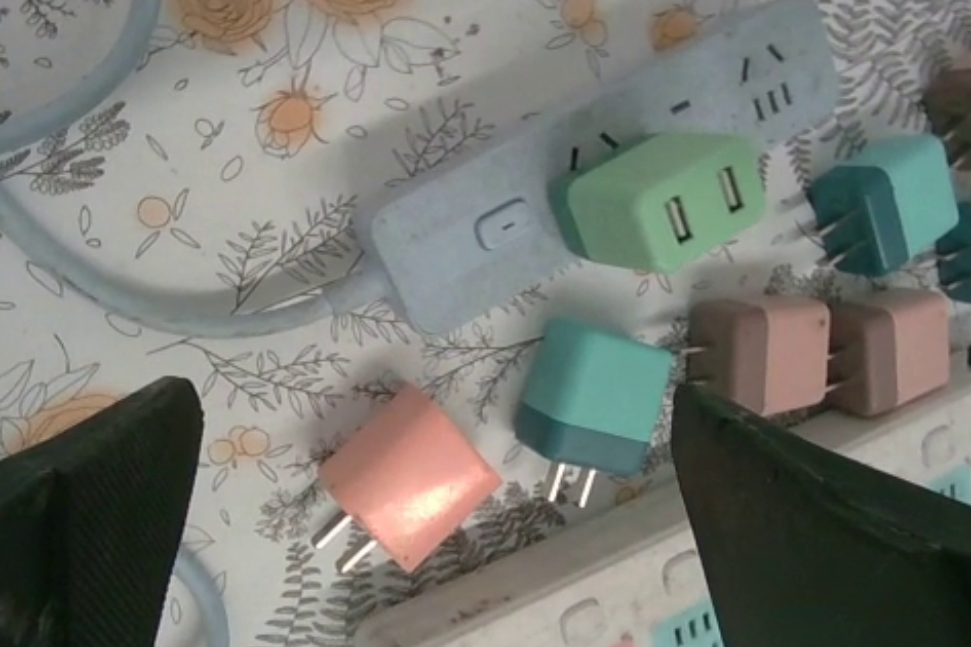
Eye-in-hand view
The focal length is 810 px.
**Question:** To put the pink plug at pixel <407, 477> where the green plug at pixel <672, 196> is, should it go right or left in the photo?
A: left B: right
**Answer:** B: right

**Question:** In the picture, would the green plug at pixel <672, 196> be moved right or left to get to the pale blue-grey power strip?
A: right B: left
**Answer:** B: left

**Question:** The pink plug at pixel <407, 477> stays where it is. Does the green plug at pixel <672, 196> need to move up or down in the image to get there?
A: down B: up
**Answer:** A: down

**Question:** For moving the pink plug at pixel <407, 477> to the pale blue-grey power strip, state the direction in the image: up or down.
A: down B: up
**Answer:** B: up

